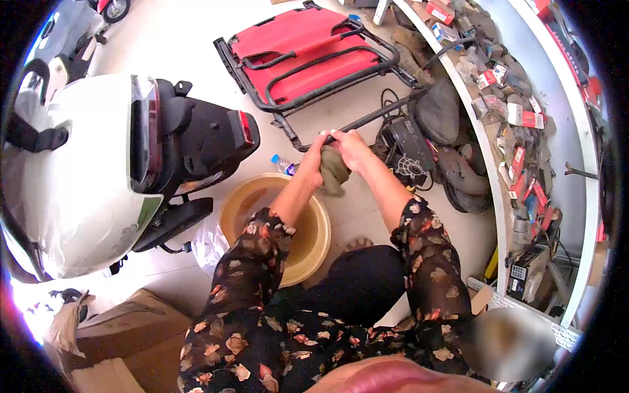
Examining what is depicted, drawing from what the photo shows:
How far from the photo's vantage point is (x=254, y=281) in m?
0.316

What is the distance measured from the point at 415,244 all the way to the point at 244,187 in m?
0.566

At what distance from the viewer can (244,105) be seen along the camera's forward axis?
741 mm

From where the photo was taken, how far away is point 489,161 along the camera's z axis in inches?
18.70

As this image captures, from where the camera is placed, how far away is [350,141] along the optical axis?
405 mm

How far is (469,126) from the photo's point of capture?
2.096 ft

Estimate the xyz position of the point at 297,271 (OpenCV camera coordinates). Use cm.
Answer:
(-3.2, 25.7, 60.2)

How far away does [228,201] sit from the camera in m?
0.640

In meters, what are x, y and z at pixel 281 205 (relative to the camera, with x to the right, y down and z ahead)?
(-0.053, 0.032, 0.405)

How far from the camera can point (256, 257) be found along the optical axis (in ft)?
1.171

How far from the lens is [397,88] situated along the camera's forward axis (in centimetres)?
75.7

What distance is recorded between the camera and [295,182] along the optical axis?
425 mm

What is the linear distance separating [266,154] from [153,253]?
823 mm

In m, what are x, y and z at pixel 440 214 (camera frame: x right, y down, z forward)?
(0.656, 0.120, 0.838)
